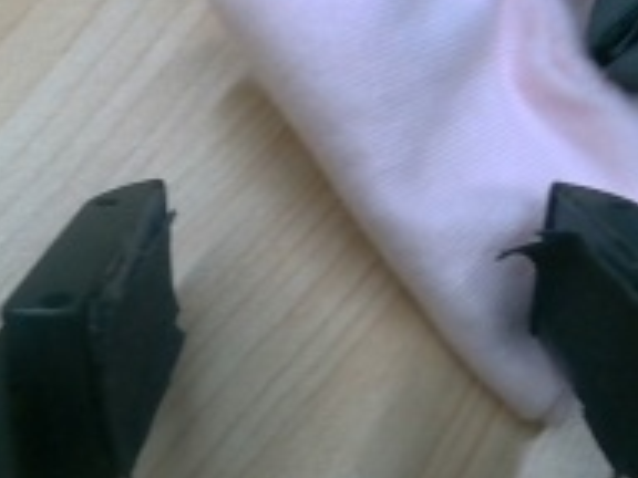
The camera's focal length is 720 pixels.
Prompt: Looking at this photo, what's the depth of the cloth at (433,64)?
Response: 10.2cm

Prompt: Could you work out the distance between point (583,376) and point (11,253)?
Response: 8.2cm

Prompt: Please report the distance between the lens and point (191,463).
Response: 9.7cm

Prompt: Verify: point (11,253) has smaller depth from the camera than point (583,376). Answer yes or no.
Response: no

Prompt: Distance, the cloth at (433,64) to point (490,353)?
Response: 4.1cm

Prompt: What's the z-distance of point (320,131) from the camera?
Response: 9.9cm

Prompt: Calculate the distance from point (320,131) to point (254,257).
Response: 2.5cm

